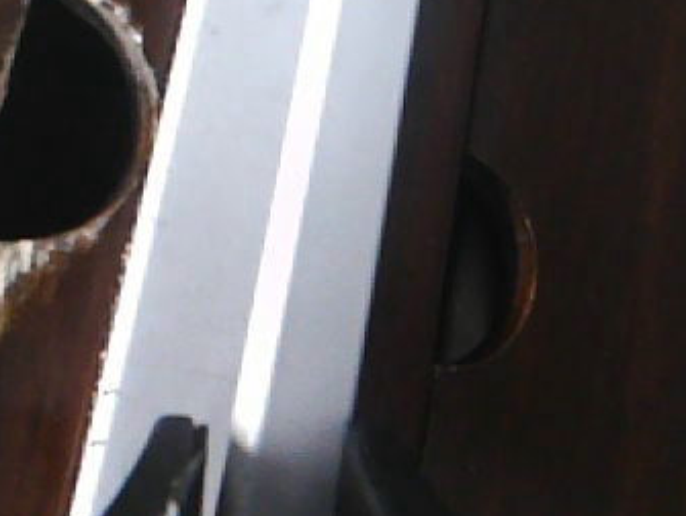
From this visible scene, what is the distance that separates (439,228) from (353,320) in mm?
76

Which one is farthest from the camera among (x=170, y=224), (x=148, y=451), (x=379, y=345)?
(x=379, y=345)

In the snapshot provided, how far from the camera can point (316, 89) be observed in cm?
10.8

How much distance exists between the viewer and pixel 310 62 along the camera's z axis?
0.110m

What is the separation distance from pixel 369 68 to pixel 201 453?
4.5 cm

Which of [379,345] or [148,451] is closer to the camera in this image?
[148,451]

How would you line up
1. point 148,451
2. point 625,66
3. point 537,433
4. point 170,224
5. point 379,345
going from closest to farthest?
1. point 148,451
2. point 170,224
3. point 379,345
4. point 537,433
5. point 625,66

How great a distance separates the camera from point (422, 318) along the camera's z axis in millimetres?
176

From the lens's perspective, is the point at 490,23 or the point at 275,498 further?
the point at 490,23

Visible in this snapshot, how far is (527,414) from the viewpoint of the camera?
7.51 inches

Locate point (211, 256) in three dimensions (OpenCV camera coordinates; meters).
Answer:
(-0.018, 0.000, 0.140)

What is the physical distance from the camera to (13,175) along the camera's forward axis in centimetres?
14.7

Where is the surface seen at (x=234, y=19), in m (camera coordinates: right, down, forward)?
(-0.016, -0.034, 0.142)

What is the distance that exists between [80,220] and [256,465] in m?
0.068

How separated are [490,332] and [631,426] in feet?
0.111

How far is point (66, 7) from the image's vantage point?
6.06 inches

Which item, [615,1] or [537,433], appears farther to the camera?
[615,1]

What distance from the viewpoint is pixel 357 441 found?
0.101 m

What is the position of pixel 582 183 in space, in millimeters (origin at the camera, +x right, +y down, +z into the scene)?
(47, -15, 204)

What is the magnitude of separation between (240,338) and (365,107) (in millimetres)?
43

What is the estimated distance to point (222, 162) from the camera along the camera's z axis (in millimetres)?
141

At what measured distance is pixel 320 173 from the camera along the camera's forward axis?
0.106m

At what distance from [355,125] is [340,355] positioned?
0.081 feet
